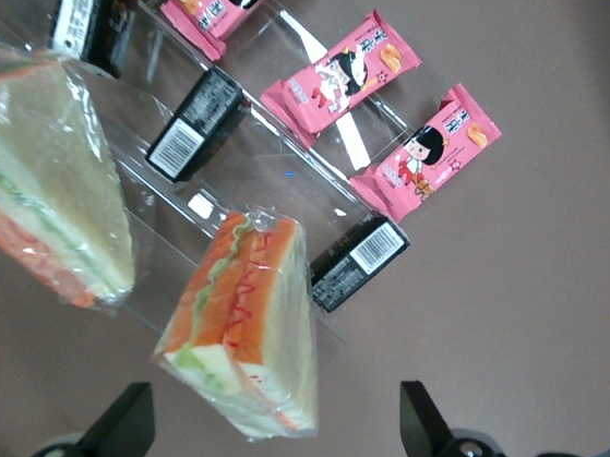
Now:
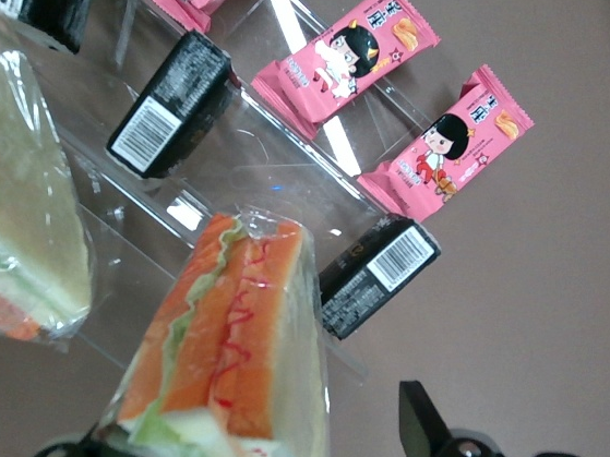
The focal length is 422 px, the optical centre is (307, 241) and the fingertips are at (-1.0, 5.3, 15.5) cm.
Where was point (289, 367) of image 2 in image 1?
[279, 324]
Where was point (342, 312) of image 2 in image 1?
[329, 290]
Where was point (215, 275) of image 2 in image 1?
[229, 259]
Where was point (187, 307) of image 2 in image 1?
[208, 281]
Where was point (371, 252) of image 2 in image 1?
[354, 242]
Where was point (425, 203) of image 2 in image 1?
[405, 201]
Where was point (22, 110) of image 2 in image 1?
[88, 135]
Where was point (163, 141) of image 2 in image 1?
[189, 153]
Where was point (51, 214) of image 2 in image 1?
[108, 211]
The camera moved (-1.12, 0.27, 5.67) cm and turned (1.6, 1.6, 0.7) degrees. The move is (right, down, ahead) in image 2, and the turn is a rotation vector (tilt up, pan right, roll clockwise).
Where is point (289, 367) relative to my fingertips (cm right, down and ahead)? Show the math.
Match in image 1: (279, 324)
Lens distortion: small
With the camera's turn undone = (279, 324) rotated by (-1.6, -1.6, -0.7) degrees = (268, 337)
Disparity in y = 337 - 367 = -30 px
Pixels from centre = 337 - 241 = 96 px
Depth = (focal length * move down - pixels from centre * move ahead) / disparity = (422 * 0.27 - 96 * 5.67) / (-30) = (113.94 - 544.32) / (-30) = -430.38 / (-30) = 14.3 cm
Right of the camera = (x - centre x) * depth / focal length = (289 - 307) * 14.3 / 422 = -0.6 cm
Down from the camera = (y - centre y) * depth / focal length = (367 - 241) * 14.3 / 422 = 4.3 cm
Offset = (right, down, depth) - fingertips = (-0.6, 4.3, 14.3) - (-1.0, 5.3, 15.5) = (0.4, -1.0, -1.2) cm
Would the fingertips close on that exact spot? maybe
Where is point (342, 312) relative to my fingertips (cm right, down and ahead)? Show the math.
Match in image 1: (329, 290)
Lens distortion: small
With the camera's turn undone = (329, 290) rotated by (-1.6, -1.6, -0.7) degrees = (318, 302)
Disparity in x = 318 - 342 = -24 px
Pixels from centre = 318 - 307 = 11 px
Depth = (focal length * move right - pixels from centre * move ahead) / disparity = (422 * (-1.12) - 11 * 5.67) / (-24) = (-472.64 - 62.37) / (-24) = -535.01 / (-24) = 22.3 cm
Right of the camera = (x - centre x) * depth / focal length = (342 - 307) * 22.3 / 422 = 1.8 cm
Down from the camera = (y - centre y) * depth / focal length = (312 - 241) * 22.3 / 422 = 3.8 cm
Offset = (right, down, depth) - fingertips = (1.8, 3.8, 22.3) - (-1.0, 5.3, 15.5) = (2.8, -1.5, 6.8) cm
Would the fingertips close on that exact spot? no
